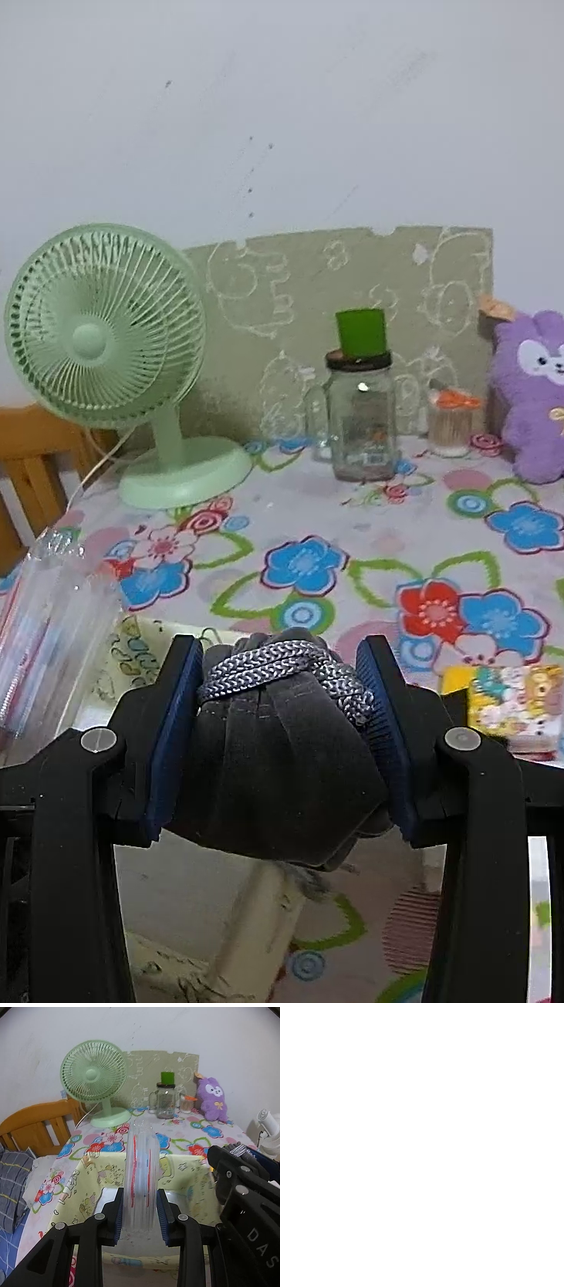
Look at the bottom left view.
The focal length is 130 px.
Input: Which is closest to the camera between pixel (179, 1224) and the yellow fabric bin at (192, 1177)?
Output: That would be pixel (179, 1224).
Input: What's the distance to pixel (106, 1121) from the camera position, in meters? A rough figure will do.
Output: 0.48 m.
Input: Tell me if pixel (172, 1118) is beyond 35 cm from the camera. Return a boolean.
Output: true
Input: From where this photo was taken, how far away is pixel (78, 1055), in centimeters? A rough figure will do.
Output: I'd say 29 cm.
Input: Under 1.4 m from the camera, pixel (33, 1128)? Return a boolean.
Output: true
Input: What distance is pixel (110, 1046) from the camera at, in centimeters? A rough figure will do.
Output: The camera is 29 cm from pixel (110, 1046).
